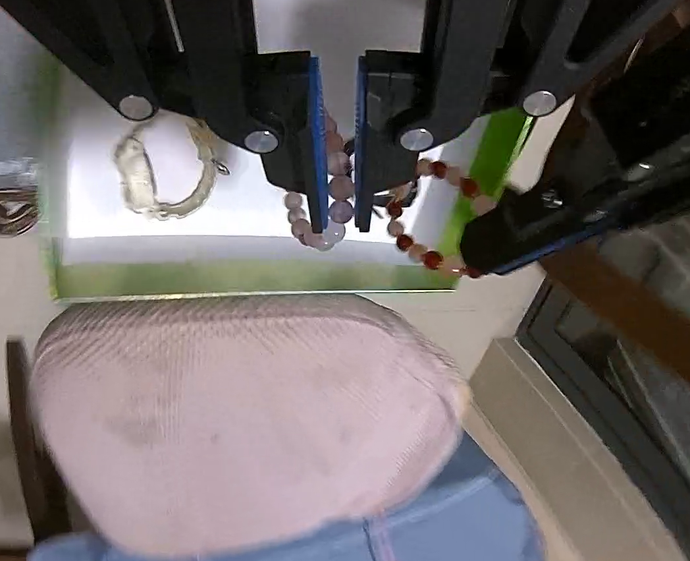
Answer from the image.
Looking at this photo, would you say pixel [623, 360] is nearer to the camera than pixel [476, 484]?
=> nope
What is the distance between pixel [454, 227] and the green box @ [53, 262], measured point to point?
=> Estimated: 26.8 cm.
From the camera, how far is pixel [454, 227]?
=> About 30.0 cm.
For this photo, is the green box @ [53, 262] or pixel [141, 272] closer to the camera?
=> The green box @ [53, 262] sits closer.
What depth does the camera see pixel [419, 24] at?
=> 23.4 cm, roughly.
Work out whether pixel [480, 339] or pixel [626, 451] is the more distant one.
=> My answer is pixel [480, 339].
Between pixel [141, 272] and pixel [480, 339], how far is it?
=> Around 119.9 cm.
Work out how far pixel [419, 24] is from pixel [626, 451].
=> My estimate is 116.5 cm.
